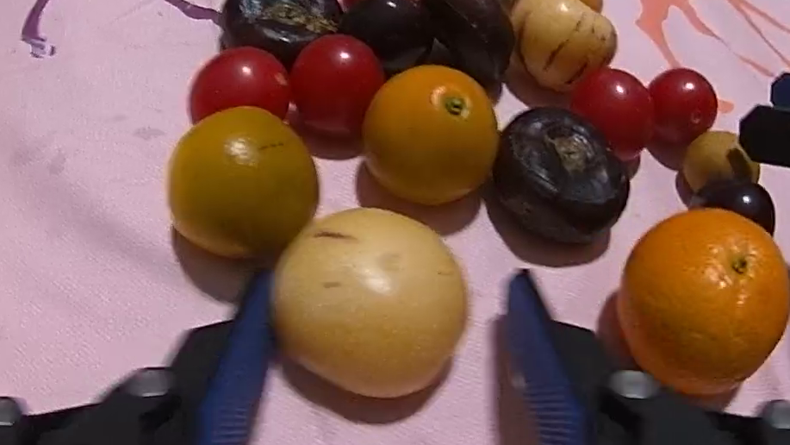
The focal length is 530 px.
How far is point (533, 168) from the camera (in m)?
0.139
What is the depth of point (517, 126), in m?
0.150
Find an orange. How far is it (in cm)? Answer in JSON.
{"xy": [707, 285], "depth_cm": 9.9}
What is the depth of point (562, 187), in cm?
13.5
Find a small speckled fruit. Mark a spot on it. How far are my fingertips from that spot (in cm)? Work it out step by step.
Where the fingertips would meet: pixel (390, 290), depth ≈ 13.1 cm
Small speckled fruit: pixel (367, 285), depth ≈ 10.1 cm
Ahead = object depth - fingertip depth = 10.1 - 13.1 = -3.0 cm
Right of the fingertips ≈ -0.4 cm
Down from the fingertips ≈ -0.9 cm
Distance = √(ahead² + right² + down²) = √((-3.0)² + (-0.4)² + (-0.9)²) = 3.2 cm
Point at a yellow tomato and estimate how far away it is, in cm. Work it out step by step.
Location: (243, 177)
Edge pixels: (168, 194), (316, 170)
Size in the image = √((316 - 168)² + (194 - 170)²) = 150 px
Real size ≈ 3.5 cm
Distance = focal length · real size / size in the image = 530 · 3.5 / 150 = 12.4 cm
